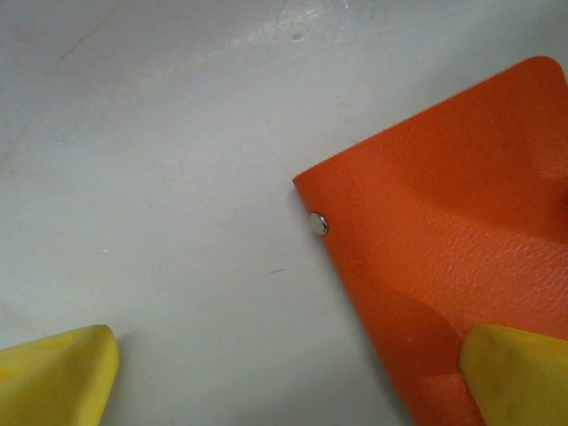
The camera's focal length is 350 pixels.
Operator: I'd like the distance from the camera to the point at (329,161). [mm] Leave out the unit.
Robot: 93
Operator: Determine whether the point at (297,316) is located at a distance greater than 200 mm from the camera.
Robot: no
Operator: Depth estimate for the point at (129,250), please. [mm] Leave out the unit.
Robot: 101
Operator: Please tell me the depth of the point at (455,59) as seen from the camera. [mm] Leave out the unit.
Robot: 105
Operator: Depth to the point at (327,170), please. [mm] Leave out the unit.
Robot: 93
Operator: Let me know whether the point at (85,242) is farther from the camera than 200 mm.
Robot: no
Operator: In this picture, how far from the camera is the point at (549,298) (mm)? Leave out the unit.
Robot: 91
